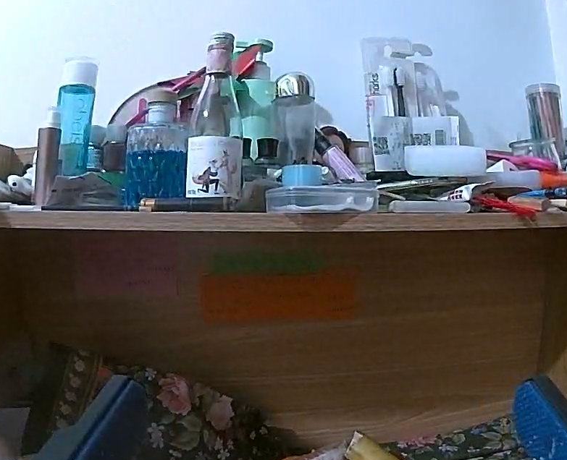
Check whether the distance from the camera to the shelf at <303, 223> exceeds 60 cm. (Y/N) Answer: N
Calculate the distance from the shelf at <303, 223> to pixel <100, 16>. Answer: It's about 45.4 cm.
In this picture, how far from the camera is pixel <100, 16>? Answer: The depth is 55.0 cm.
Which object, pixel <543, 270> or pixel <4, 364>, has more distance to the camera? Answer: My answer is pixel <543, 270>.
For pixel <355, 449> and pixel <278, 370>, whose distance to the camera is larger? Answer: Probably pixel <278, 370>.
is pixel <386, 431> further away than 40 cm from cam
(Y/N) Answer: Y
